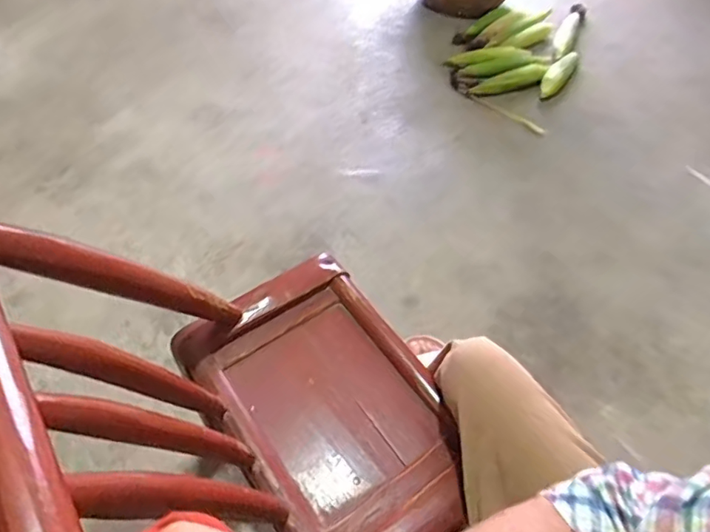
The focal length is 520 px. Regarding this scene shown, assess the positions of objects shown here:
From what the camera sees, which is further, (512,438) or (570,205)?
(570,205)

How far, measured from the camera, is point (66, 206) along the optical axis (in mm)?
1224

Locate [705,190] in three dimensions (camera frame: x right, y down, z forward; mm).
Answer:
(885, -191, 1303)

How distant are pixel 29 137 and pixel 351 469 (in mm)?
1273

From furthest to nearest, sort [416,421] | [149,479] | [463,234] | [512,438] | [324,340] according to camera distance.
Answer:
[463,234]
[324,340]
[416,421]
[512,438]
[149,479]

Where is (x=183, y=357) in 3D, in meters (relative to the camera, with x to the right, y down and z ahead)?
(-0.219, 0.117, 0.663)

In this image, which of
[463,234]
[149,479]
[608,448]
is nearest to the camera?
[149,479]

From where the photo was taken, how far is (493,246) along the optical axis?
1.154 m

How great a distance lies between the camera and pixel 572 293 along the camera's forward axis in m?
1.076

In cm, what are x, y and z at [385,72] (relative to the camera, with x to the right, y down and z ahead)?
(9.6, -60.1, 158.4)

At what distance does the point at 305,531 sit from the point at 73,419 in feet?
0.997

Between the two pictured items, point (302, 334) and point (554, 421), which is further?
point (302, 334)

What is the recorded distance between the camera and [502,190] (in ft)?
4.594

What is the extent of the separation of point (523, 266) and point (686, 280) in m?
0.330

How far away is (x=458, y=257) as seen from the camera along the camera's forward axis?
3.824 feet

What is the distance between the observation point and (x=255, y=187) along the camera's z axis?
1275 millimetres

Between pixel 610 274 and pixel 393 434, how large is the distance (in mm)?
718

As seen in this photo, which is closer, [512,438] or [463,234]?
[512,438]

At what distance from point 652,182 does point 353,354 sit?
3.571 feet

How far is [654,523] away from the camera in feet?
0.913

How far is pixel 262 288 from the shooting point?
0.709 m

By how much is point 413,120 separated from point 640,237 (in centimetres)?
68.5

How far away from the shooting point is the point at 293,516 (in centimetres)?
55.3
